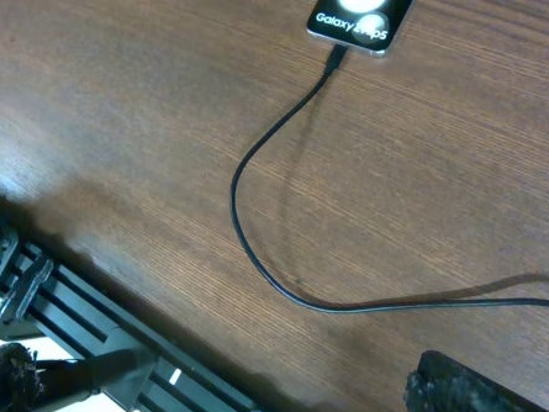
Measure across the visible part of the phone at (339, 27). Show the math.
True span ~ 7.1 cm
Edges: (307, 27), (399, 27)
Span in pixels = 399 - 307 = 92 px
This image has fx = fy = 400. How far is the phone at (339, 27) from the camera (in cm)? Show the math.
Depth = focal length * true span / span in pixels = 400 * 7.1 / 92 = 30.9 cm
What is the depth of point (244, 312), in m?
0.317
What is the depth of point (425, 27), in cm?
30.8
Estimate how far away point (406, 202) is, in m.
0.294
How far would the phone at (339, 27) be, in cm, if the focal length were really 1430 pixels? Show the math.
Depth = focal length * true span / span in pixels = 1430 * 7.1 / 92 = 110.4 cm
